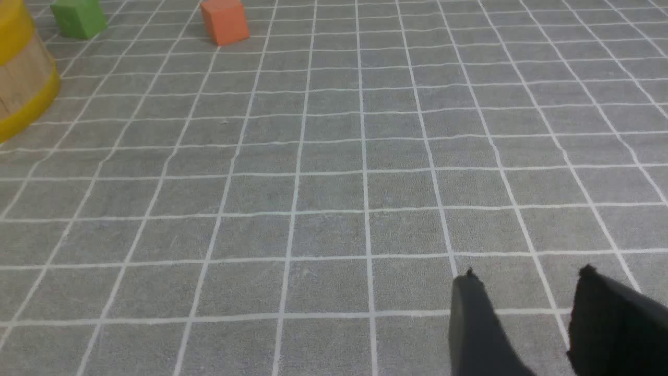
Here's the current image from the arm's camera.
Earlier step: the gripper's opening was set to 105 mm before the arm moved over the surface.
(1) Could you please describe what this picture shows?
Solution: A grey surface with a white grid of lines is seen from above, with a green block, an orange-red block and part of a rounded yellow and tan object near the top left, and dark gripper fingers at the bottom right.
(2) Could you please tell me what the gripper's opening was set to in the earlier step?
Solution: The gripper's opening was set to 105 mm.
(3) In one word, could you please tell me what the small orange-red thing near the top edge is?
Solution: Block
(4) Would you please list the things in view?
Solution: Green block, orange-red block, rounded yellow-and-tan object, black gripper fingers, gridded grey surface
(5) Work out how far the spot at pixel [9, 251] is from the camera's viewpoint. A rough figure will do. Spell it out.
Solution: three hundred millimetres
